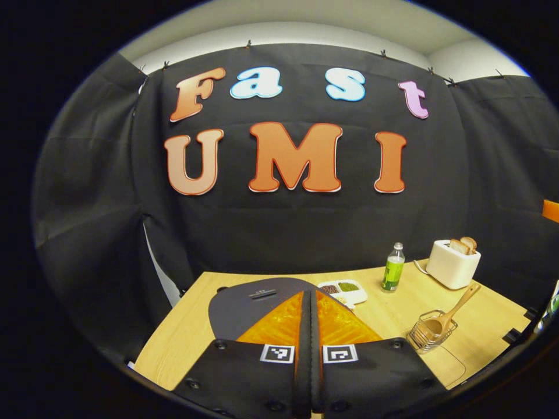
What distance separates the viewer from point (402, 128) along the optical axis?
0.633 meters

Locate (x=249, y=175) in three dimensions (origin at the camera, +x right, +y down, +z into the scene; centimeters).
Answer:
(-12.1, -15.2, 72.0)

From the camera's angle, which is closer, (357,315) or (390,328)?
(390,328)

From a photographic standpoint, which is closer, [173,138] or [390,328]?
[390,328]

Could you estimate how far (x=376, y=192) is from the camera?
699 millimetres

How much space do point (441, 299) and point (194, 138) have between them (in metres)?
1.206

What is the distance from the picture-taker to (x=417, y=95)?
0.581 metres

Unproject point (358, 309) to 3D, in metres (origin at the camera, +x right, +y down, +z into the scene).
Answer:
(0.235, 0.355, 0.462)

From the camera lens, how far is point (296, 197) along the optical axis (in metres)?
0.725

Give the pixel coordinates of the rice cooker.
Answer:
[259, 302]

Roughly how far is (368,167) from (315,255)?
48.1 centimetres

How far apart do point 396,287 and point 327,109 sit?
32.67 inches

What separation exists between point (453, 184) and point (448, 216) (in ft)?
0.665

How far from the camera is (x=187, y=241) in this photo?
2.840 feet

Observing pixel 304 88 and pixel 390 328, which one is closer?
pixel 390 328

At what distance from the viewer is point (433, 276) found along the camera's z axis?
51.5 centimetres

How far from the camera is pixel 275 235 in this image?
0.767 meters

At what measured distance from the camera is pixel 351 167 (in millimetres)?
685
